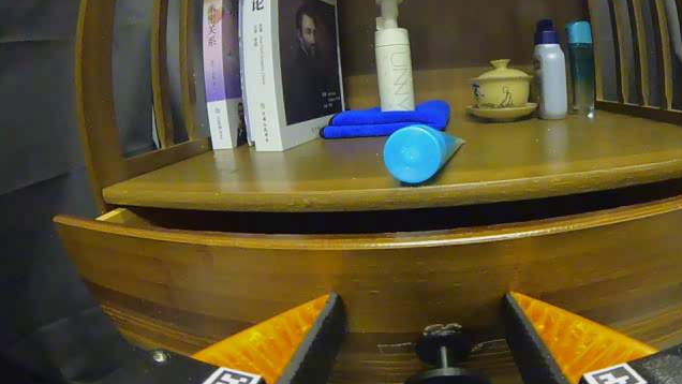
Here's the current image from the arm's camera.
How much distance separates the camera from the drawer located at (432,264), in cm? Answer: 13.8cm
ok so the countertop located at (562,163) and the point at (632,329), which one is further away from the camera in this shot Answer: the countertop located at (562,163)
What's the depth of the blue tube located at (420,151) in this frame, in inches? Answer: 7.0in
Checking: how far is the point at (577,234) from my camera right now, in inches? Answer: 4.7in
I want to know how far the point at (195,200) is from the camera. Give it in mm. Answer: 222mm
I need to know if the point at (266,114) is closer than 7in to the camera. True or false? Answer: false
